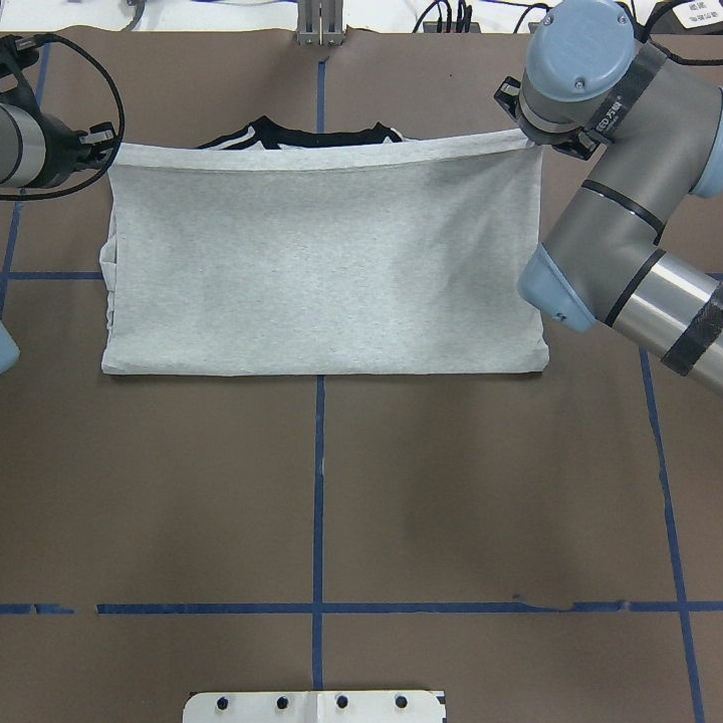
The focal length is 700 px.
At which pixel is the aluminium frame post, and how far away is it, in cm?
(319, 22), 99.1 cm
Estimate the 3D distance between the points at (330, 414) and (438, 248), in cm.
25.8
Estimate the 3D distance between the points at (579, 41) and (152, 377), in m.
0.579
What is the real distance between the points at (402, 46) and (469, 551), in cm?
72.0
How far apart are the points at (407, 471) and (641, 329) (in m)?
0.334
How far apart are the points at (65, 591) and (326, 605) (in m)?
0.283
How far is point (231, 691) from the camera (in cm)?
71.8
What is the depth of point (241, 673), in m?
0.733
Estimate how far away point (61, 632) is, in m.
0.744
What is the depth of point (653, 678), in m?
0.737
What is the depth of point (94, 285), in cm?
89.1
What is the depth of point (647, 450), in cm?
82.3
